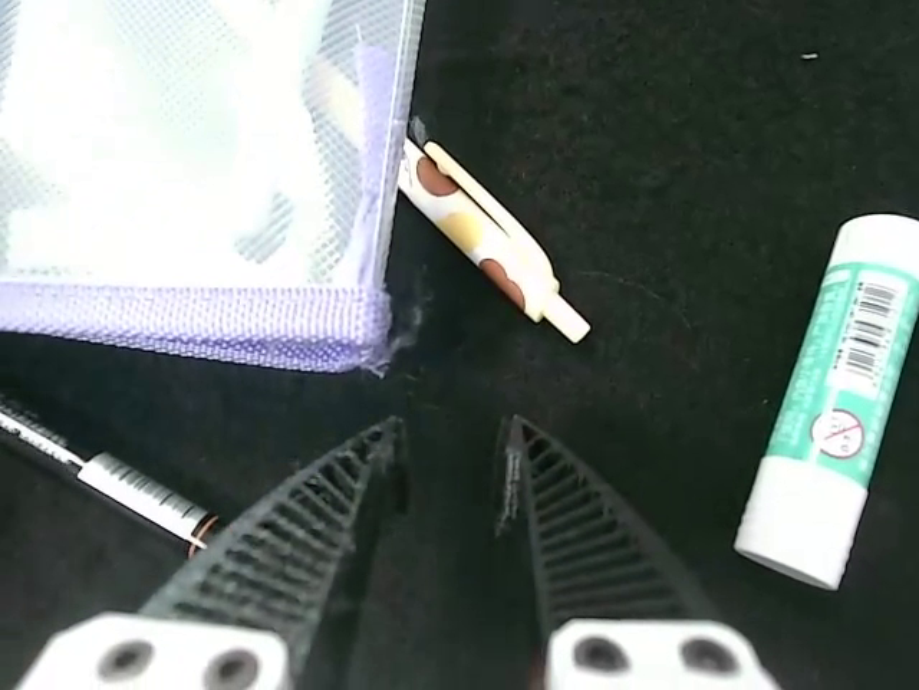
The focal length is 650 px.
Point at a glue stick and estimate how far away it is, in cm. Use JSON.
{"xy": [826, 404], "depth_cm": 14.2}
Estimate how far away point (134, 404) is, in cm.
16.0
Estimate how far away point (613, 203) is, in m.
0.168
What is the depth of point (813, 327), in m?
0.153
